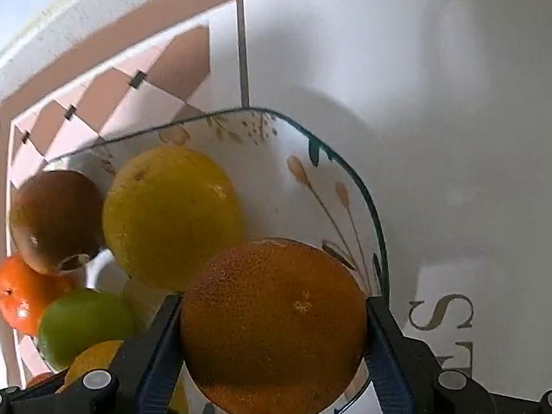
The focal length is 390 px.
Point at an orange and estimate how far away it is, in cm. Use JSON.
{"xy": [274, 318], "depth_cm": 8.8}
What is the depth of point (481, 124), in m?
0.149
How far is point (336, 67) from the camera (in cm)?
18.1
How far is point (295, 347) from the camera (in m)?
0.087
